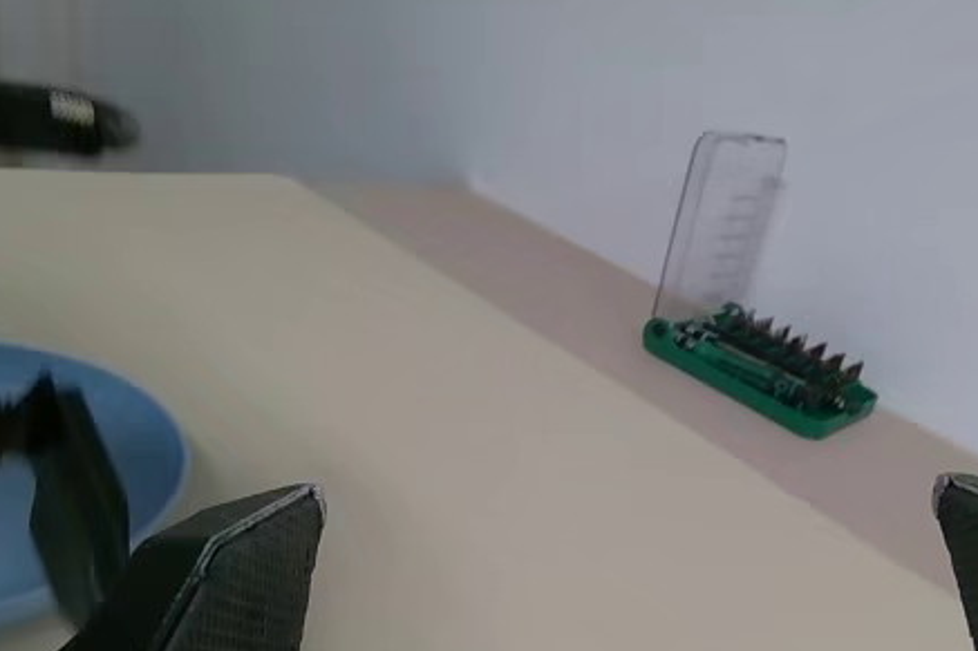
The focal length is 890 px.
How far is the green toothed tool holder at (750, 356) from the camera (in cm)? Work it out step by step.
Physical size ~ 15.4 cm
Edges: (680, 319), (865, 418)
Size in the image = sqrt((865 - 680)**2 + (418 - 319)**2) = 210 px
Distance = focal length * physical size / size in the image = 890 * 15.4 / 210 = 65.3 cm
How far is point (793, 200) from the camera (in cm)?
67.6
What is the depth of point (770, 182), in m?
0.683
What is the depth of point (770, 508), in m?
0.493
